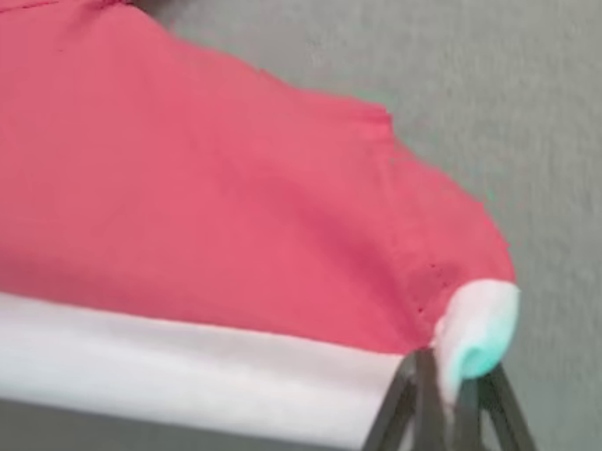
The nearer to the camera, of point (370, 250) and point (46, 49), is point (370, 250).
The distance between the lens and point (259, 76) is 257 millimeters.
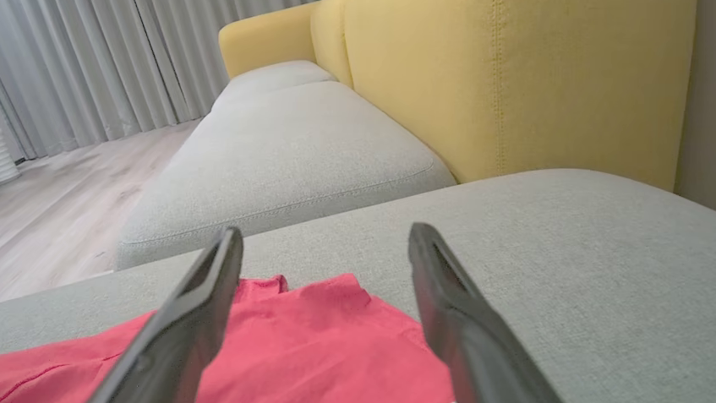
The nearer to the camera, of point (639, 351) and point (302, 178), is point (639, 351).
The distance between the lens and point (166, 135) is 3076 millimeters.
